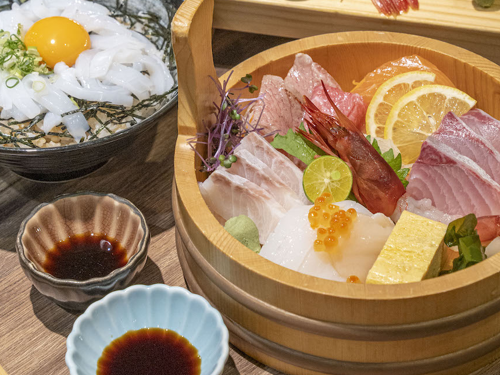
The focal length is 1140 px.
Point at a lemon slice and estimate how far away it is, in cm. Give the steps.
Position in the image: (422, 116)
Endpoints: (392, 139), (457, 89)
Apparent size = sqrt((457 - 392)**2 + (139 - 89)**2) = 82 px
Real size ~ 4.8 cm
Distance from the camera = focal length * real size / apparent size = 1140 * 4.8 / 82 = 66.7 cm
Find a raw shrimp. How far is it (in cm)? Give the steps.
Position in the image: (356, 156)
Endpoints: (304, 97), (395, 206)
Apparent size = sqrt((395 - 304)**2 + (206 - 97)**2) = 142 px
Real size ~ 7.8 cm
Distance from the camera = focal length * real size / apparent size = 1140 * 7.8 / 142 = 62.6 cm
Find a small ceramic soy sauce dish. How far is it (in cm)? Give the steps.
Position in the image: (82, 246)
Endpoints: (21, 264), (147, 229)
Apparent size = sqrt((147 - 21)**2 + (264 - 229)**2) = 131 px
Real size ~ 7.5 cm
Distance from the camera = focal length * real size / apparent size = 1140 * 7.5 / 131 = 65.3 cm
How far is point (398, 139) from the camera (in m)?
0.67
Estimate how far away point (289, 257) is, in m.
0.60
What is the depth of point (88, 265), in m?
0.65
